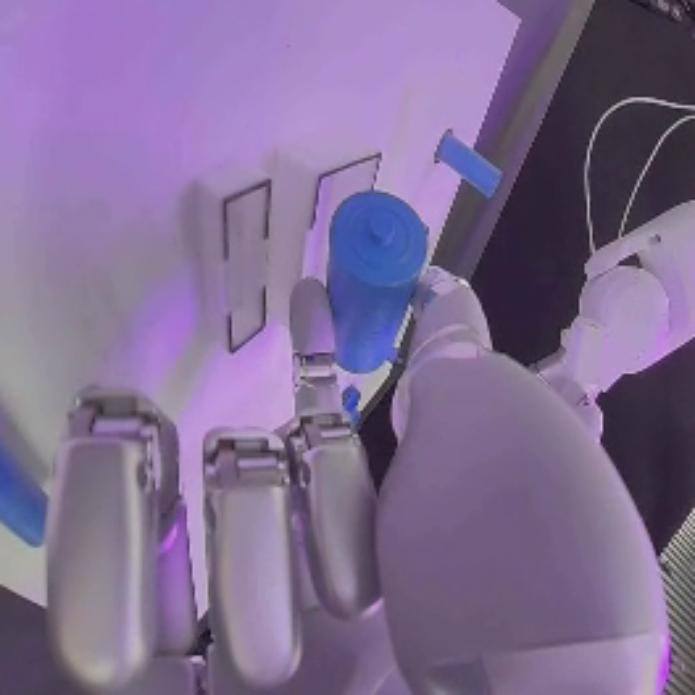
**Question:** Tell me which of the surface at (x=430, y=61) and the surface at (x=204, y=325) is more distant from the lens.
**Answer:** the surface at (x=430, y=61)

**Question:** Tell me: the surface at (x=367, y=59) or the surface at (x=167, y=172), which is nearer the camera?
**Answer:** the surface at (x=167, y=172)

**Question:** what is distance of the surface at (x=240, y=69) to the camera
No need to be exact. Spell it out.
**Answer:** nine centimetres

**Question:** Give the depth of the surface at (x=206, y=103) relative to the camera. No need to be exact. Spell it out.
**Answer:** nine centimetres

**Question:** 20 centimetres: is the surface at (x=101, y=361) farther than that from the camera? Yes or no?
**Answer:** no

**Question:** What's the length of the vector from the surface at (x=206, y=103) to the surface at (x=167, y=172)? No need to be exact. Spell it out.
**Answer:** two centimetres

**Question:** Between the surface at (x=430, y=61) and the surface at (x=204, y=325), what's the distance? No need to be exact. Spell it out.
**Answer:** fifteen centimetres

